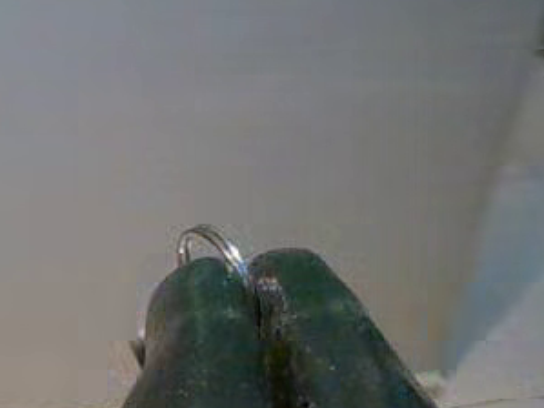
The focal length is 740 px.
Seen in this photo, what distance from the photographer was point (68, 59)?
548 millimetres

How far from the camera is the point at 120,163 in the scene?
0.616 m

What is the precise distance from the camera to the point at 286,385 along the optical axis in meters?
0.070

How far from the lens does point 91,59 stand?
0.553 metres

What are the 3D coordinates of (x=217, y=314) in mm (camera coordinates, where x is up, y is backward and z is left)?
(-11, -76, 6)

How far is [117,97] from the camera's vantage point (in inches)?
22.79

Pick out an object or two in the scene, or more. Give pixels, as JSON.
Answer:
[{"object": "thin silver key ring", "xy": [213, 248]}]

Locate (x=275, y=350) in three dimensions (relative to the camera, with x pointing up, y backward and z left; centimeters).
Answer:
(-1.5, -7.5, 0.0)

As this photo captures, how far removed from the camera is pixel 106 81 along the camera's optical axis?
1.863 ft

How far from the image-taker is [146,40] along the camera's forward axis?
0.555 metres

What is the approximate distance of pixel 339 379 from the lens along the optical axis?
67 mm
